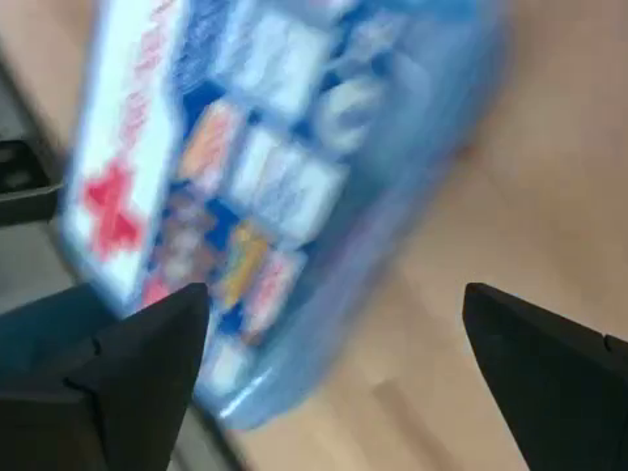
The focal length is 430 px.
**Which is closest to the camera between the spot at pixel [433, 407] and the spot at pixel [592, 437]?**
the spot at pixel [592, 437]

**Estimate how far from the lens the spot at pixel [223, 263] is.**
14.3 cm

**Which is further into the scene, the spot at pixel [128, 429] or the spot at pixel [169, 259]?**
the spot at pixel [169, 259]

